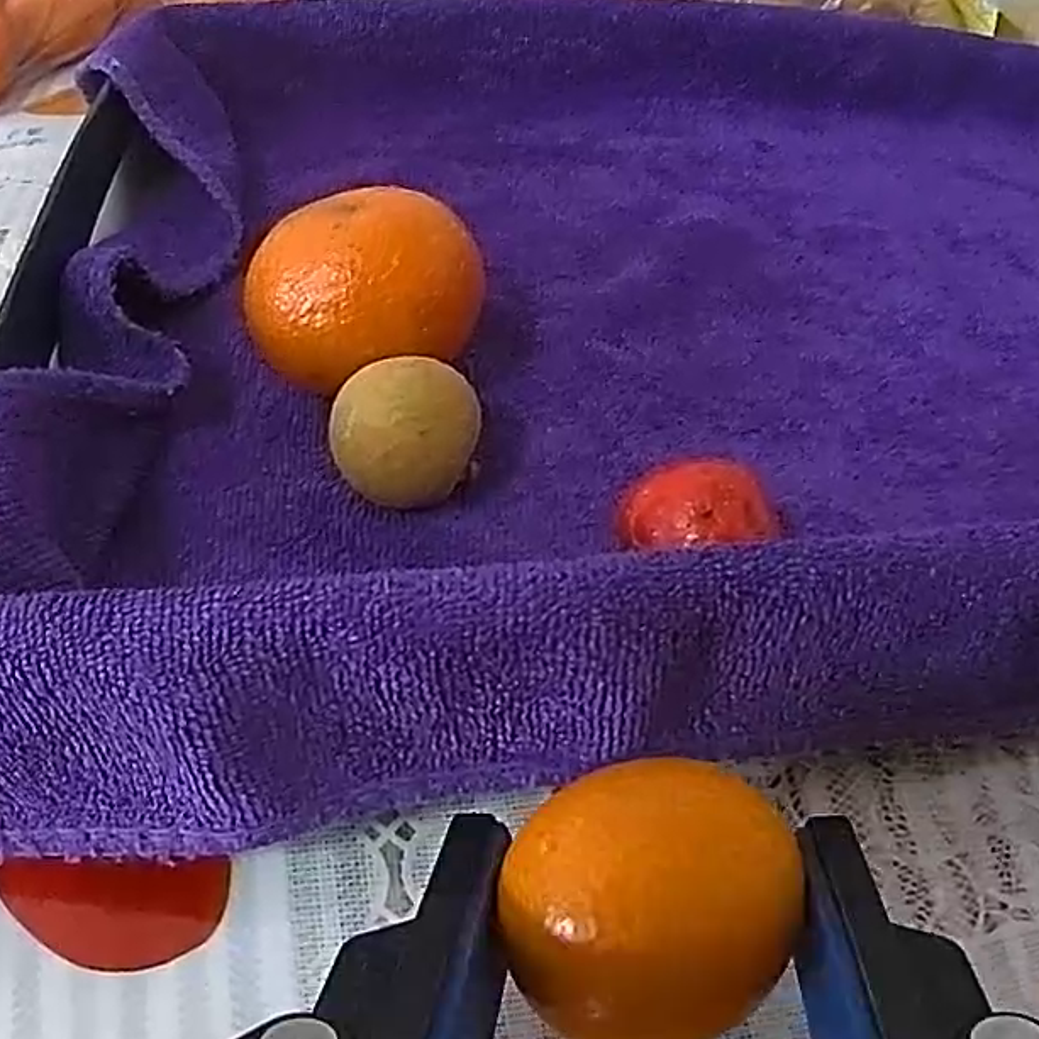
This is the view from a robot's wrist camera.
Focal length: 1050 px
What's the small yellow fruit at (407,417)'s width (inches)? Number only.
0.9
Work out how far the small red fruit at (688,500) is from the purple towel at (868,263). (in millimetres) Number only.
119
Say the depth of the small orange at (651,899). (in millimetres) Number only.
97
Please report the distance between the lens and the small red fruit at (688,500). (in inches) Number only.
5.8
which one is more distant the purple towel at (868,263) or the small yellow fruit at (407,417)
purple towel
